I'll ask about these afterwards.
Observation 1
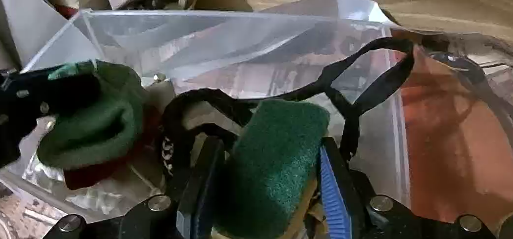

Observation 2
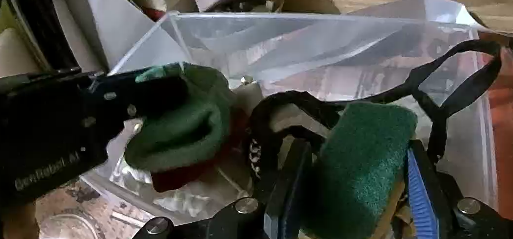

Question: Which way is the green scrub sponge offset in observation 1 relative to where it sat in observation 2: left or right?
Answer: left

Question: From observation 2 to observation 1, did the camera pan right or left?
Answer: right

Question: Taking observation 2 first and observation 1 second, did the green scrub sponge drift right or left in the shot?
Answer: left

